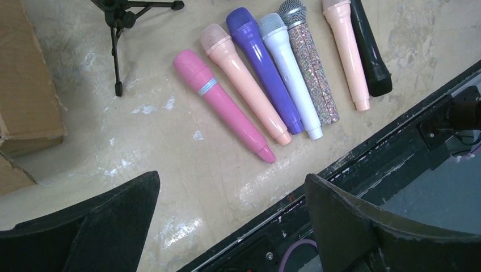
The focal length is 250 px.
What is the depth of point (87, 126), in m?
0.373
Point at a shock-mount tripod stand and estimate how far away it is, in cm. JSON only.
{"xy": [121, 19], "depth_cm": 31.9}
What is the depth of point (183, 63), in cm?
37.0
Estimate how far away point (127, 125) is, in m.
0.388
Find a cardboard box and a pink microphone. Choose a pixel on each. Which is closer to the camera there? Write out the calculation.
Cardboard box: pixel (32, 130), depth: about 25.8 cm
Pink microphone: pixel (193, 69), depth: about 37.2 cm
Depths: 25.8 < 37.2
Closer to the camera: cardboard box
